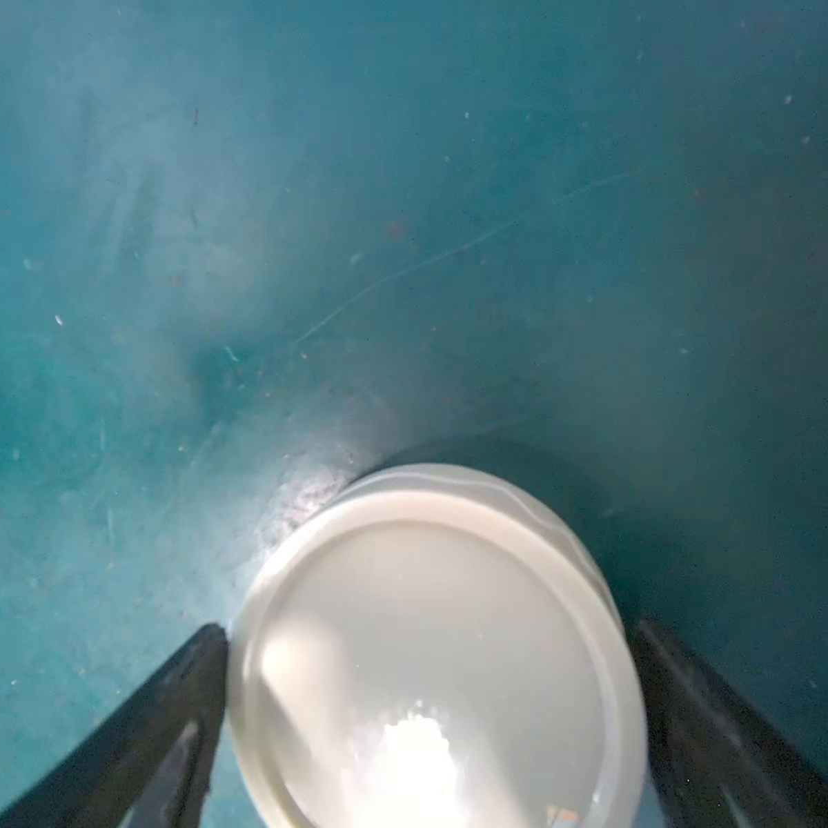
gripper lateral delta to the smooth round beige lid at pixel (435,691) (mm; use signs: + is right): 2
